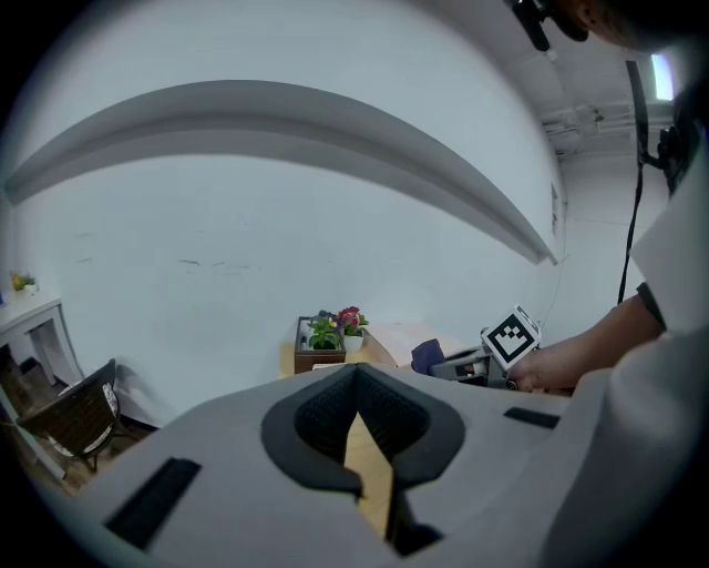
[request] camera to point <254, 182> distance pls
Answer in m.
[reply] ~0.40 m.
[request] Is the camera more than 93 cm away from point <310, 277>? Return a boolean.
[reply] False
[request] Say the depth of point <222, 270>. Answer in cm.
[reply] ~43 cm.
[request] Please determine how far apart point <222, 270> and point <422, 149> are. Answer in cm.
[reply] ~76 cm.
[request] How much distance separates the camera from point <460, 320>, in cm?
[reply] ~85 cm.
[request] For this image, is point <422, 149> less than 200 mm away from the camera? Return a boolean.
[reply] False
